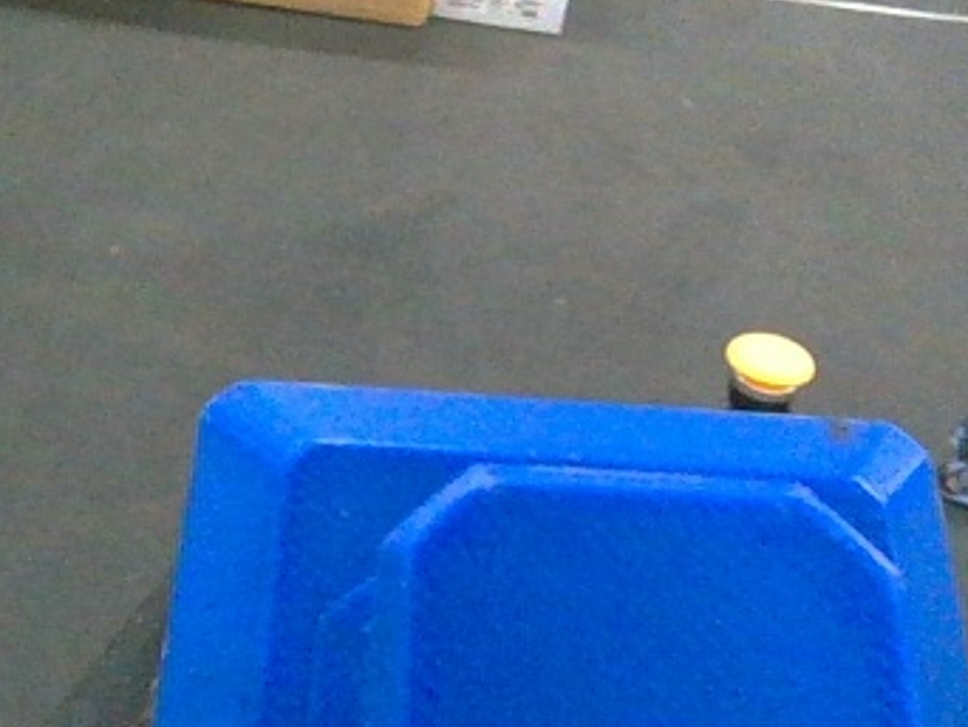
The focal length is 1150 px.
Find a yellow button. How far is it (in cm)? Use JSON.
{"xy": [771, 366], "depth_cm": 52.9}
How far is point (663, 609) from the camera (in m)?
0.066
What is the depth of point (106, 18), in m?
1.133
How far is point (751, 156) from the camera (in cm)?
98.4
